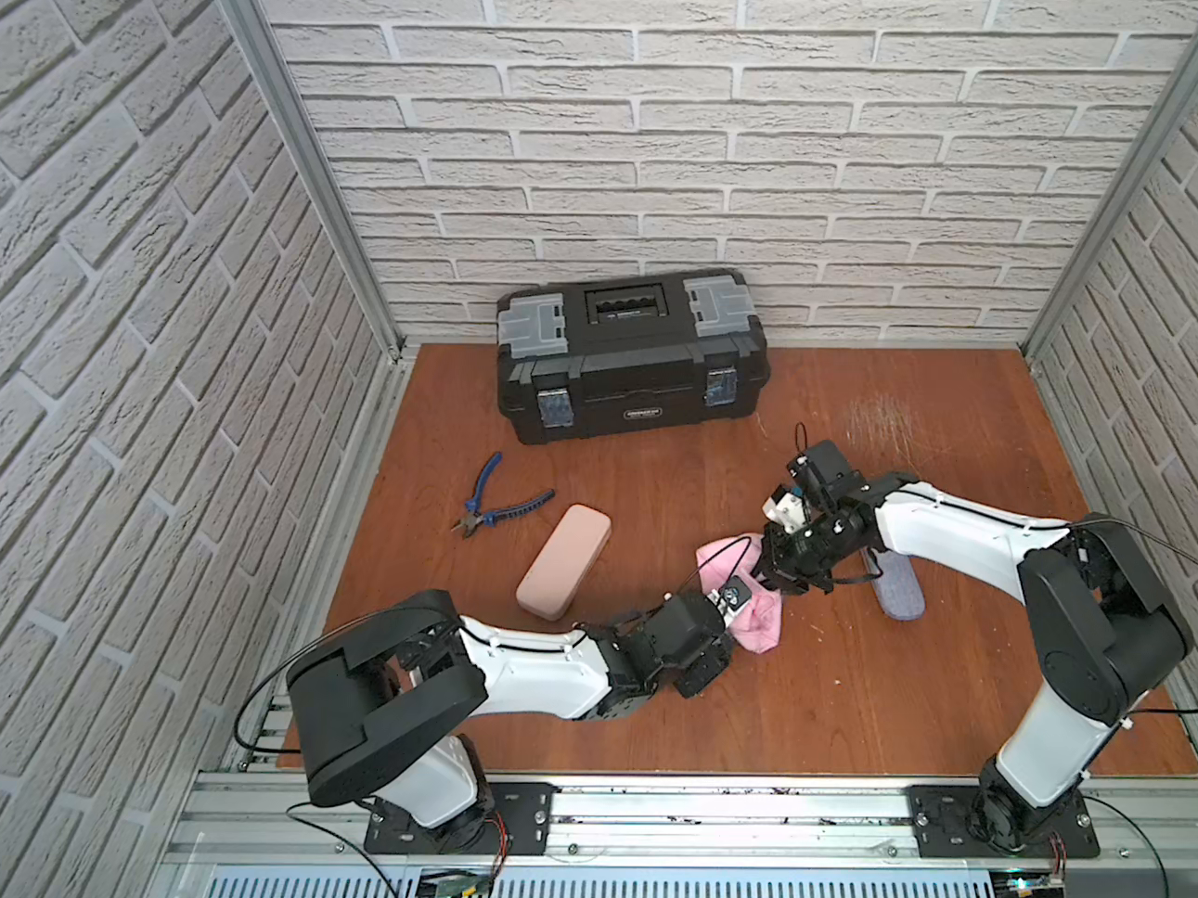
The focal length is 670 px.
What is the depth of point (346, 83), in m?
0.90
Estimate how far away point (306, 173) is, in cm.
96.8
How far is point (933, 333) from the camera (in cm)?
126.5
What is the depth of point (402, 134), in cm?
96.2
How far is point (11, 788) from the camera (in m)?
0.56
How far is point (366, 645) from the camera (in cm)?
47.1
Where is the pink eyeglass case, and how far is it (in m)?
(556, 581), 0.918 m
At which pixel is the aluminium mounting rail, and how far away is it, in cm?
(1190, 825), 77.3 cm
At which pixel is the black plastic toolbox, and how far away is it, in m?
(586, 355), 0.972 m
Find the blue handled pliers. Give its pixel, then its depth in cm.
(474, 516), 98.5 cm
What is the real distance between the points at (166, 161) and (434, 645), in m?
0.60
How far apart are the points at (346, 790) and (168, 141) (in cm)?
68.3
